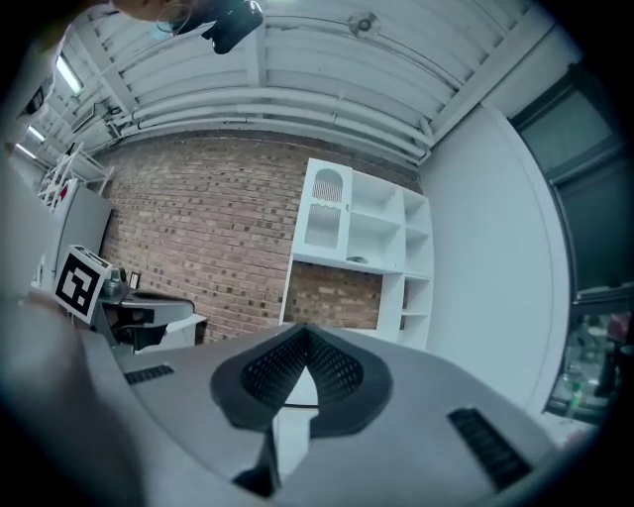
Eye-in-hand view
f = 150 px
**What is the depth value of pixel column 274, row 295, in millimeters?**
1017 millimeters

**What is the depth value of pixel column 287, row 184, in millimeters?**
1167 millimeters

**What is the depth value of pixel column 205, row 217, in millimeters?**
1023 millimeters

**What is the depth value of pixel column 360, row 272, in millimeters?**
1127 millimeters

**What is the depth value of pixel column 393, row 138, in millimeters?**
1100 millimeters

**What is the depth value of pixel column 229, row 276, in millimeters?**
989 millimeters

